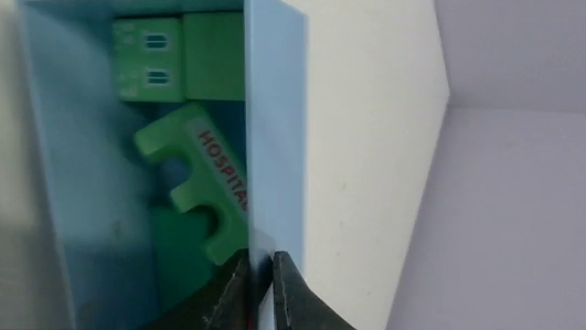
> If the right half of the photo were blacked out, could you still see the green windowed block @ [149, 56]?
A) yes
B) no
A
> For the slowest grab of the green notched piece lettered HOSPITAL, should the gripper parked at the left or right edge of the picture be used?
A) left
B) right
B
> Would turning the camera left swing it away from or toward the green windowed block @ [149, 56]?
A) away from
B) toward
B
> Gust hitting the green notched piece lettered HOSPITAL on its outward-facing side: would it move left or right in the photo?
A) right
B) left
A
